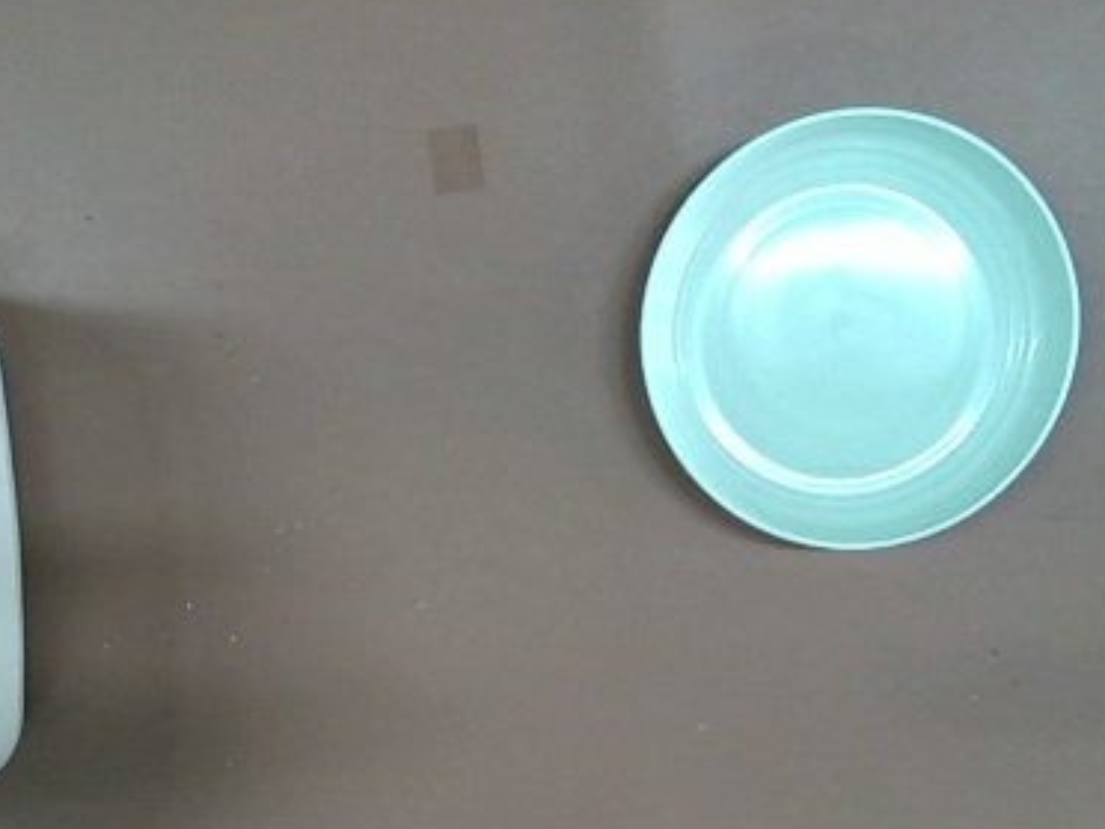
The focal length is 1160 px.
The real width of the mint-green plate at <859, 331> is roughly 19.8 cm.
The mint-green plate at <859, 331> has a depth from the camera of 53.7 cm.
